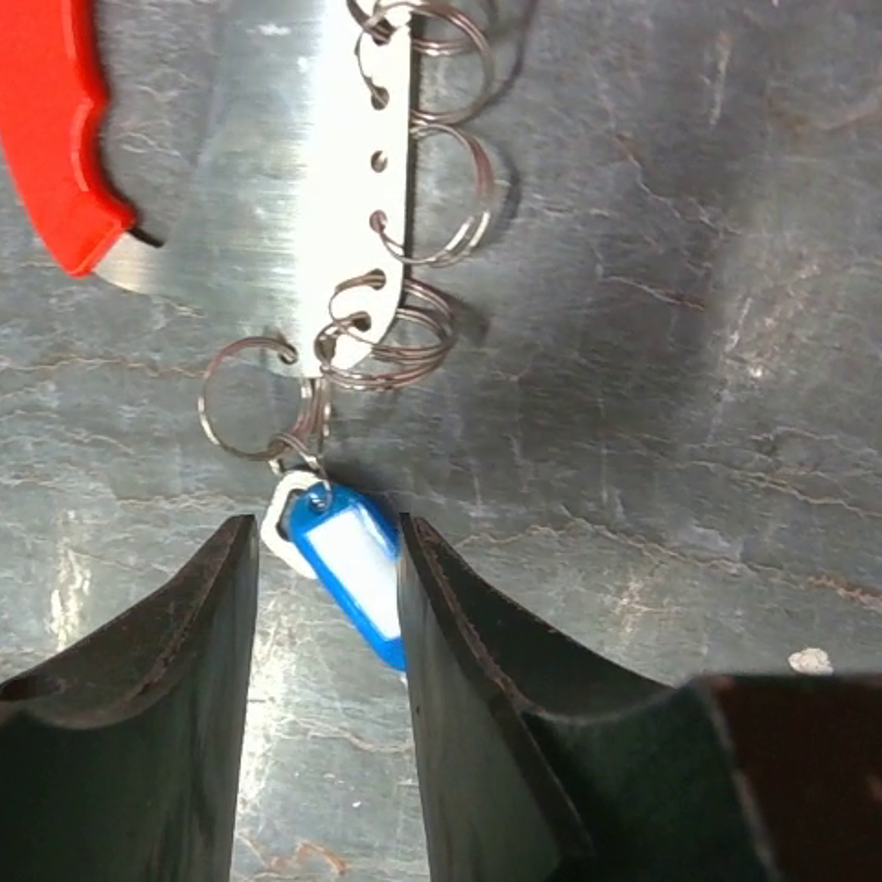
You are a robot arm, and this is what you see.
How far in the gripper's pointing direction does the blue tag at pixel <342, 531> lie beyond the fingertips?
0.009 m

